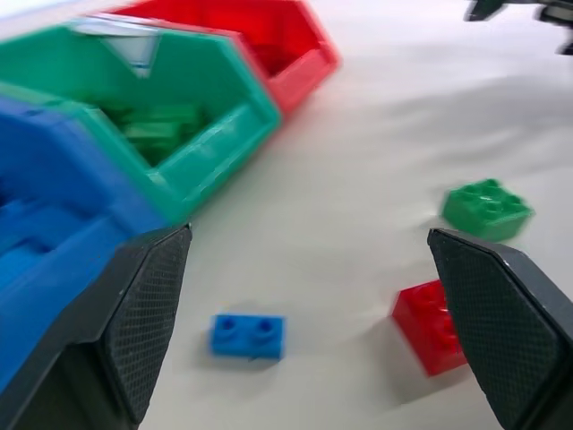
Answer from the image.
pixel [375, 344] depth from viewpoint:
16 cm
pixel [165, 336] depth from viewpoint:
8 cm
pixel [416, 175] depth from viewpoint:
24 cm
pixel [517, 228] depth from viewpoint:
20 cm
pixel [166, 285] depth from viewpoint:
8 cm
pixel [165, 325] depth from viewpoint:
8 cm
